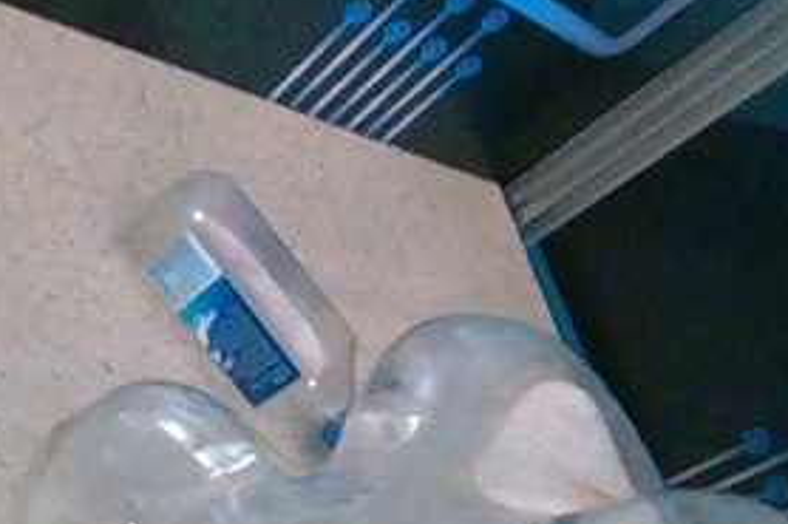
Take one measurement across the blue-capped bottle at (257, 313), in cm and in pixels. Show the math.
True size ≈ 6.3 cm
Opposite edges: (207, 352), (309, 275)
Size in pixels = √((309 − 207)² + (352 − 275)²) = 128 px
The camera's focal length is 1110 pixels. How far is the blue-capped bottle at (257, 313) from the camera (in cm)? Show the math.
Distance from the camera = focal length × true size / size in pixels = 1110 × 6.3 / 128 = 54.6 cm
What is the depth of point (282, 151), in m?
0.698
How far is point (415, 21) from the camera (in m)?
0.693
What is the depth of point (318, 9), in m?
0.656
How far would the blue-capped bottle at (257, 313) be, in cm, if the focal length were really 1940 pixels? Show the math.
Distance from the camera = focal length × true size / size in pixels = 1940 × 6.3 / 128 = 95.5 cm
